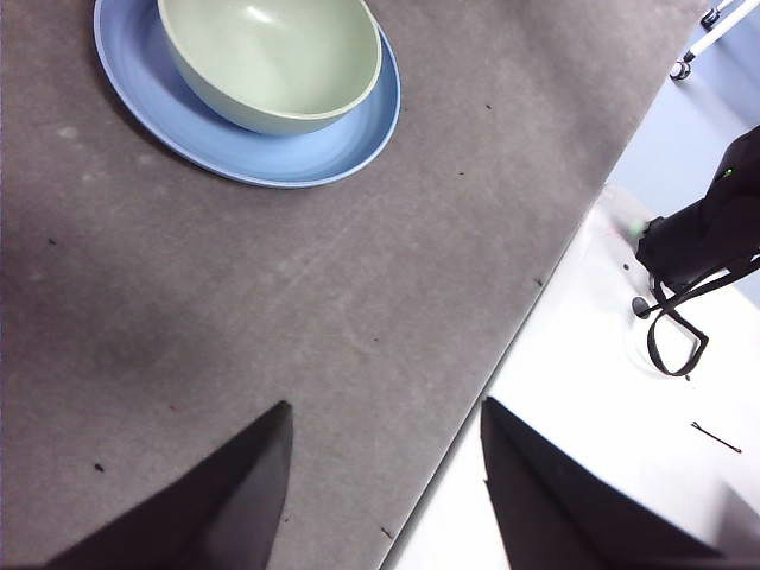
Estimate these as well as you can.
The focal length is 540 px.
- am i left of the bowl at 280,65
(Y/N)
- N
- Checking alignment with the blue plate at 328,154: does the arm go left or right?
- left
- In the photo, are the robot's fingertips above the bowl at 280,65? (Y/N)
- N
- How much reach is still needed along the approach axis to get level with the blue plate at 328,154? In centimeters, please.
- roughly 28.4 centimeters
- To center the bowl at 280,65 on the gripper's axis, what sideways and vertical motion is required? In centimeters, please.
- 7.9 centimeters to the left, 8.3 centimeters up
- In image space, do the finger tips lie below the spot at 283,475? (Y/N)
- N
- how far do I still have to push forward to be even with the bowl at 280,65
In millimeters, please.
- roughly 316 millimeters
